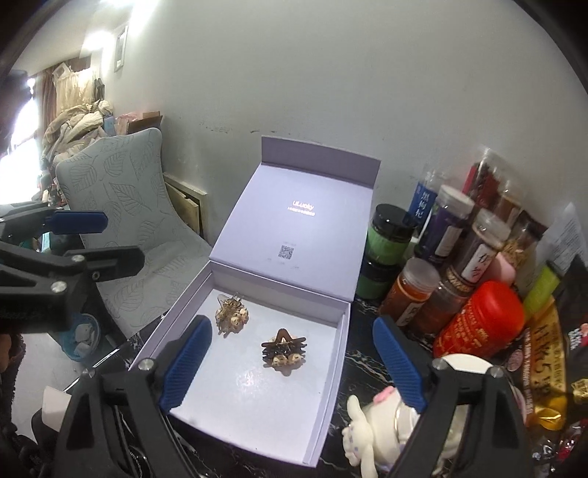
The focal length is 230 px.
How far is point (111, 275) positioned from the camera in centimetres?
9.4

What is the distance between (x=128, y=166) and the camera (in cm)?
61.0

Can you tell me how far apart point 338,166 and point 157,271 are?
692 mm

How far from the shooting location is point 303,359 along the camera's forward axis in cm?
28.8

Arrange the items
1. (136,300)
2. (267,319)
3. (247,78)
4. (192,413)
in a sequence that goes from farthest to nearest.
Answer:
(136,300)
(247,78)
(267,319)
(192,413)

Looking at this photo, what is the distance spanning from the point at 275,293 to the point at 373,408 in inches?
8.42

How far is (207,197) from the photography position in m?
0.81

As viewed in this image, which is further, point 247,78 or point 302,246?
point 247,78

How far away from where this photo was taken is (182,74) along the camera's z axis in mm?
587

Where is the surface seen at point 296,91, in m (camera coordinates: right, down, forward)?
(0.010, -0.372, 0.419)

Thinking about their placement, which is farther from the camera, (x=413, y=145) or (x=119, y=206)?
(x=119, y=206)

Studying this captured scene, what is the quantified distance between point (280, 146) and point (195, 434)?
47.1cm

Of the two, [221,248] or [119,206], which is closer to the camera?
[221,248]

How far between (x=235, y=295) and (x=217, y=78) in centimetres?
65.2

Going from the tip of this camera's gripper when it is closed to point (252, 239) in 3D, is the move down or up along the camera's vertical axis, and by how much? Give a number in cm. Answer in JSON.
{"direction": "up", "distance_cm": 6.0}

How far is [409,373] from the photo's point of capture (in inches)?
2.78

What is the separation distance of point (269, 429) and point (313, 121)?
1.825ft

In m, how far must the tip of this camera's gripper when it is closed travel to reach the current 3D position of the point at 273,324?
0.21

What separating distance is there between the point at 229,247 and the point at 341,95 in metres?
0.37

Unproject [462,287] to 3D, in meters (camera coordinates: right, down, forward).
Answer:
(0.256, 0.049, 0.267)

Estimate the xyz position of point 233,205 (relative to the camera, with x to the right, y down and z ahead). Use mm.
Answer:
(-200, -166, 738)

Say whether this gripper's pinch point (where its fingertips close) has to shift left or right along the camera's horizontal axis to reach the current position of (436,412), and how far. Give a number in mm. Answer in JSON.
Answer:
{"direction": "right", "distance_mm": 42}

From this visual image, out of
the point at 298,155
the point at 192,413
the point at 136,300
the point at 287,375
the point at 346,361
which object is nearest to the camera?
the point at 192,413

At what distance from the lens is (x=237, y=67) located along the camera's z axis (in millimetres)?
460

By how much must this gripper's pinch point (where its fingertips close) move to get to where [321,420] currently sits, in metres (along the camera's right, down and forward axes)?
(0.031, 0.146, 0.070)

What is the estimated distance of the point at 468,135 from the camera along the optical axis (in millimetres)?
261

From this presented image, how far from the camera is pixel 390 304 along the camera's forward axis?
0.32 meters
